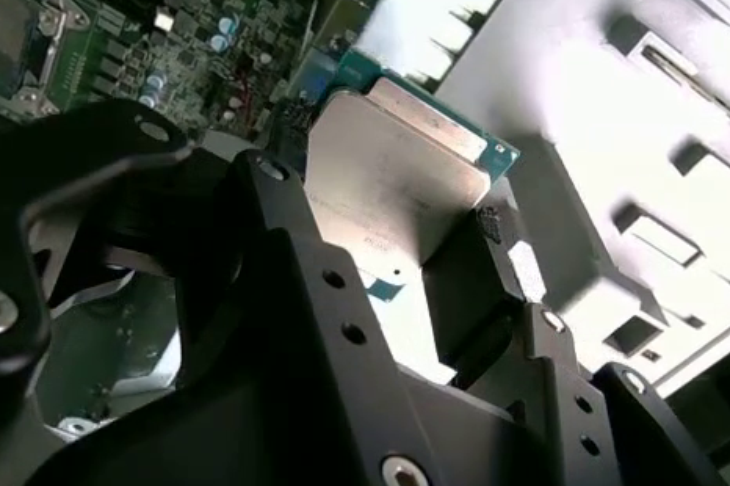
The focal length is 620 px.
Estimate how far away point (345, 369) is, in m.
0.076
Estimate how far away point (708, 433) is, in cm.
176.3
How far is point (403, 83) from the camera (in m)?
0.135
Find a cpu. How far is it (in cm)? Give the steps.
Pixel: (411, 160)
Endpoints: (313, 123), (447, 230)
Apparent size = sqrt((447 - 313)^2 + (230 - 123)^2) = 171 px
Real size ≈ 4.3 cm
Distance = focal length * real size / apparent size = 620 * 4.3 / 171 = 15.6 cm
